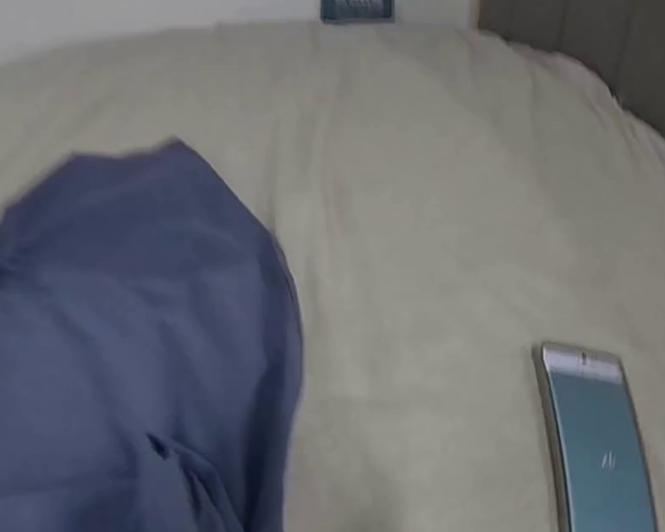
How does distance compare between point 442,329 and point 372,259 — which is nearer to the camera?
point 442,329

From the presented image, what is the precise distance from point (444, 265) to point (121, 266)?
0.764ft

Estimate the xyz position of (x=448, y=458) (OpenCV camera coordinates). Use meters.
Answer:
(0.069, 0.100, 0.251)

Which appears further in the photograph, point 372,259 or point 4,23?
point 4,23

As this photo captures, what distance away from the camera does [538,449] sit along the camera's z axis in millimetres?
268

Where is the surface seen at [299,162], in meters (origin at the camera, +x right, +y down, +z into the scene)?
(-0.027, -0.094, 0.443)

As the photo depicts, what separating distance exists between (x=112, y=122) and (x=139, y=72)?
0.19 metres

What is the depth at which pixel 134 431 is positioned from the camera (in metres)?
0.22

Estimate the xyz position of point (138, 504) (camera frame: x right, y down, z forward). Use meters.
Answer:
(-0.088, 0.111, 0.191)

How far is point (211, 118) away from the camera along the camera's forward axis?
1.660 feet

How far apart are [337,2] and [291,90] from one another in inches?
25.72

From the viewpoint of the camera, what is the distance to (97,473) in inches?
7.92

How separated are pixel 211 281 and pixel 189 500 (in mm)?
145

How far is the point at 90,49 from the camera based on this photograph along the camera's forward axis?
2.658 ft

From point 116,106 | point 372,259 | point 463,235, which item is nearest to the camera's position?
point 372,259

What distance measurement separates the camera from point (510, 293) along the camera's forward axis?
357mm

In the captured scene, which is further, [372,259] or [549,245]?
[549,245]

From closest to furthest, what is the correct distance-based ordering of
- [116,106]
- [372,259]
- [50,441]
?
[50,441] → [372,259] → [116,106]

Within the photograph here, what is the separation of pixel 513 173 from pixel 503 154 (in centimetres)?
4.0

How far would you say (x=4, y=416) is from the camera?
0.21 m

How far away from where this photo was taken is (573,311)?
35.6cm

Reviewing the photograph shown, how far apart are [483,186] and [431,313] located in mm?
188

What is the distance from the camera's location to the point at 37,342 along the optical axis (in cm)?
25.2
